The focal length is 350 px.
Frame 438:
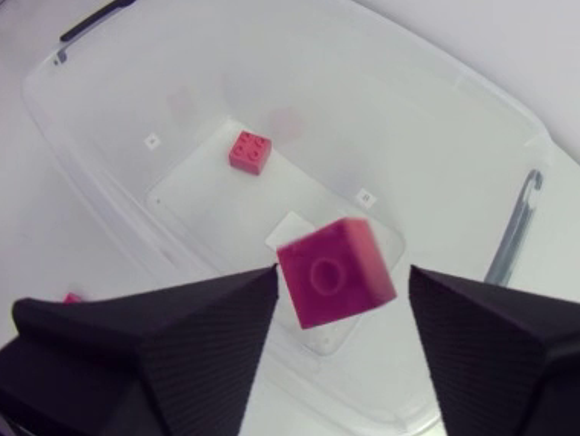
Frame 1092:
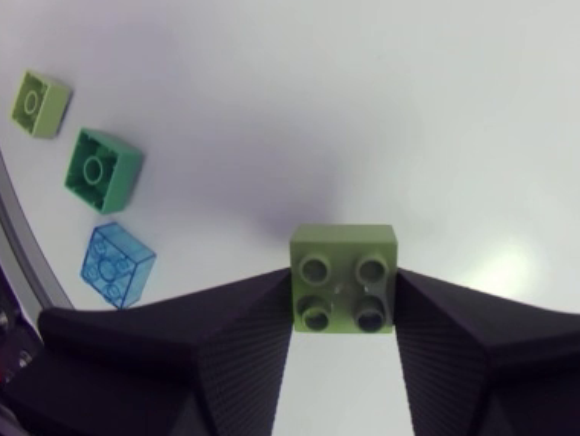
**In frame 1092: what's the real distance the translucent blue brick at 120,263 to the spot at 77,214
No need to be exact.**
approximately 5cm

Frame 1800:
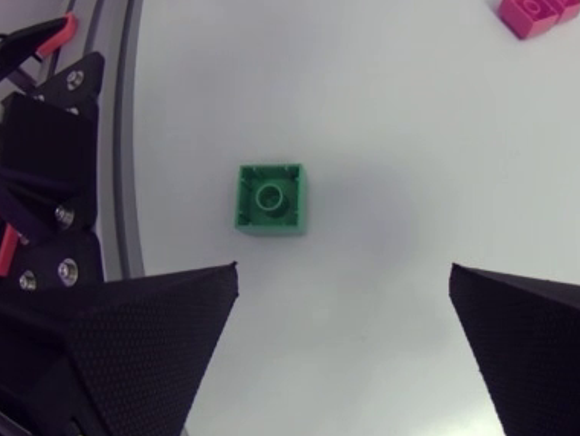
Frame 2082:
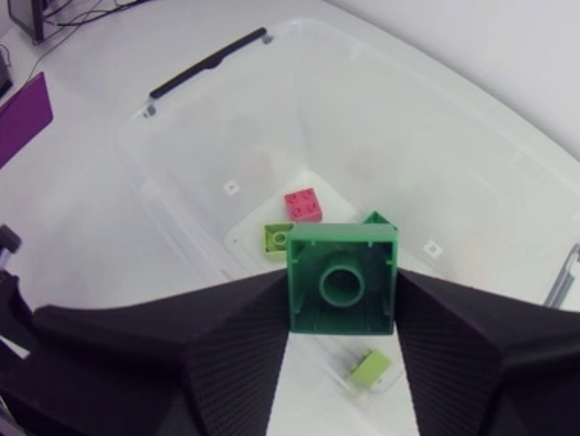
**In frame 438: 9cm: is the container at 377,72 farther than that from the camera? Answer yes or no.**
yes

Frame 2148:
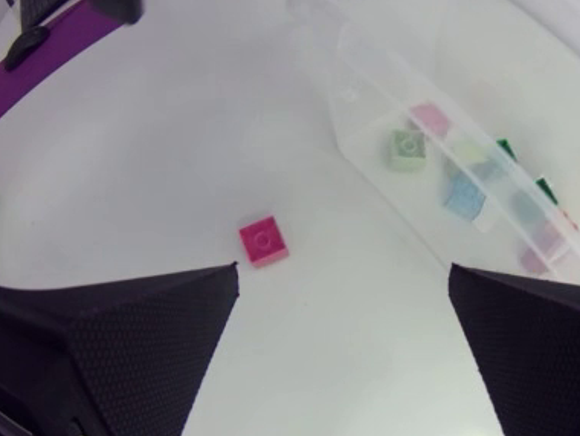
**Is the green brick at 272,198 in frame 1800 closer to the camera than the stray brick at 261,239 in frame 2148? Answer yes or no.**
yes

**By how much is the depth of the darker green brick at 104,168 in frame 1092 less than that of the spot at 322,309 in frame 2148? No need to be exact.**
13cm

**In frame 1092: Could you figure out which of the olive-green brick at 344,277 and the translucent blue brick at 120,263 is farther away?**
the translucent blue brick

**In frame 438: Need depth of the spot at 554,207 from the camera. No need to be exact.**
approximately 33cm

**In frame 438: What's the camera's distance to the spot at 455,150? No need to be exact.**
approximately 20cm

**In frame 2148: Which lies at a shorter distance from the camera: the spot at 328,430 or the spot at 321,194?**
the spot at 328,430

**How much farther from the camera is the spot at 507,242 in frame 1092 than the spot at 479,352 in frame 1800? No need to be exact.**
7cm

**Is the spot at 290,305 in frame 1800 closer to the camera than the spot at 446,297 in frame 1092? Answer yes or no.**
no

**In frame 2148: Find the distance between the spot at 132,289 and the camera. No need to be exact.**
approximately 7cm

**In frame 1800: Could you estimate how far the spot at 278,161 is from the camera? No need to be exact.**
approximately 19cm

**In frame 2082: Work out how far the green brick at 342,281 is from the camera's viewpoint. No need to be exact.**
approximately 10cm

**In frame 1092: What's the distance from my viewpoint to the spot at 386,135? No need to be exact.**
approximately 15cm

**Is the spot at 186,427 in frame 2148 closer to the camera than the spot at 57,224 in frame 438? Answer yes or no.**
yes

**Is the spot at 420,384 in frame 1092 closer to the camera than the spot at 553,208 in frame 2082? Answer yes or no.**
yes

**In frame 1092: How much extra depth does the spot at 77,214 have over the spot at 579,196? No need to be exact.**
approximately 5cm

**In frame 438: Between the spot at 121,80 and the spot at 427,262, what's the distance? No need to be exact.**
approximately 30cm

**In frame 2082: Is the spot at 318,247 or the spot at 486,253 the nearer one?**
the spot at 318,247

